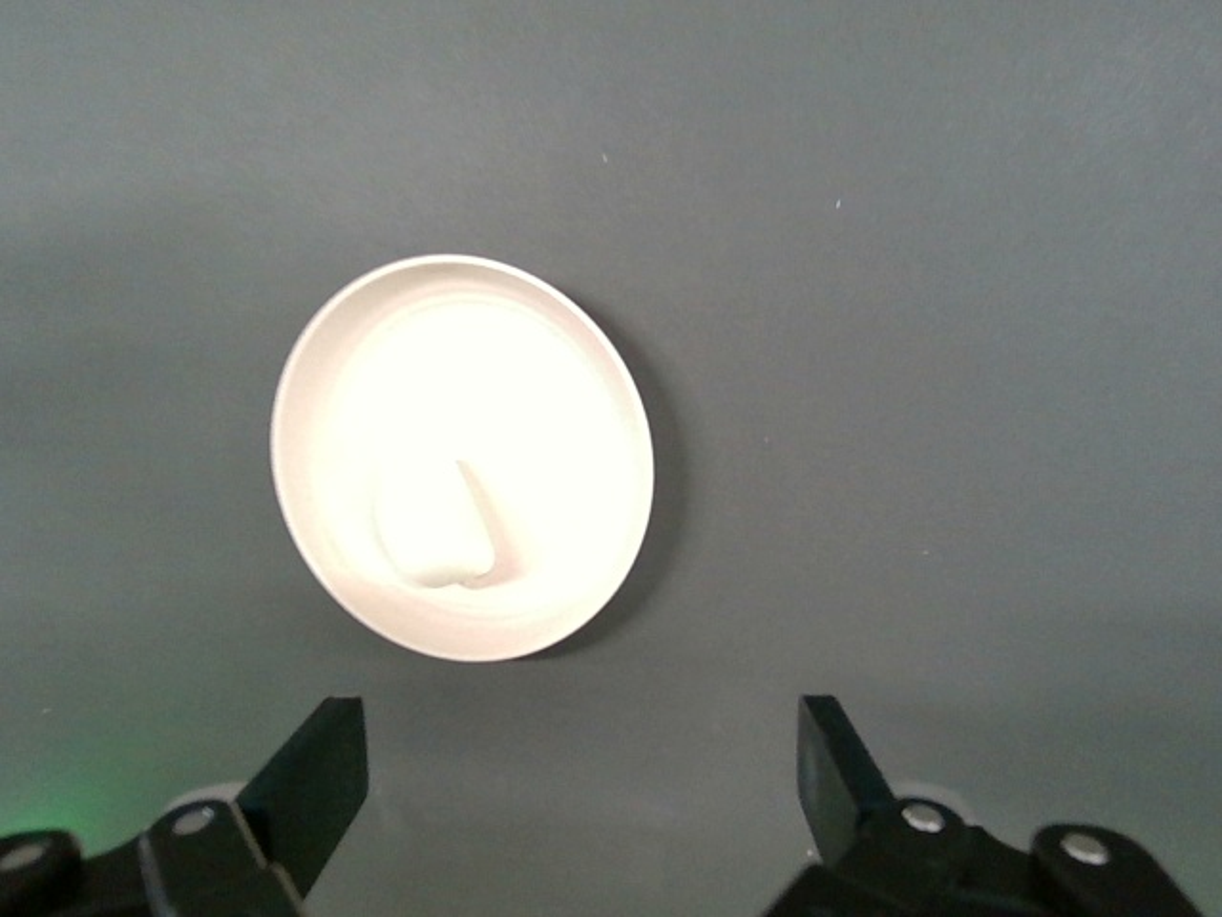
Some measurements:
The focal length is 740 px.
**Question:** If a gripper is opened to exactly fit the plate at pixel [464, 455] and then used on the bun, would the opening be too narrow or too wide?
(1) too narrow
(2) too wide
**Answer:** 2

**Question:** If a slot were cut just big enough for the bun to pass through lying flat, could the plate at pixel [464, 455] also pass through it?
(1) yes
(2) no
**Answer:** 2

